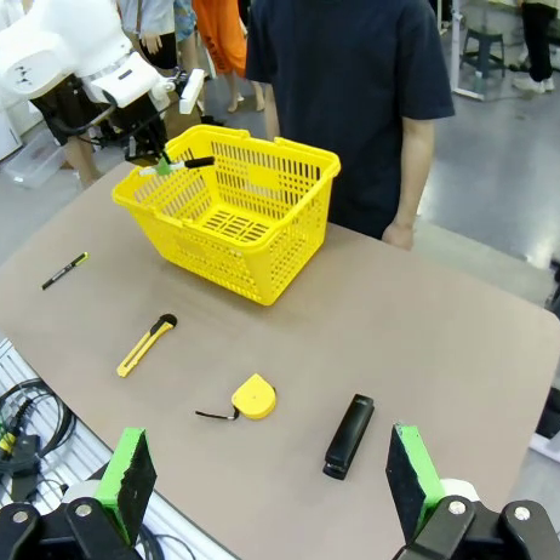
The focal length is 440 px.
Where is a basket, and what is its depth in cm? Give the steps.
Location: (239, 221)
Opposite edges: (192, 272), (254, 138)
Size in pixels = sqrt((254 - 192)**2 + (272 - 138)**2) = 148 px
Real size ~ 28.0 cm
Depth = focal length * real size / size in pixels = 440 * 28.0 / 148 = 83.2 cm
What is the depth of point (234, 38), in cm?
274.3
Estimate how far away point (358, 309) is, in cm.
73.7
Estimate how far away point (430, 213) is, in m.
2.19
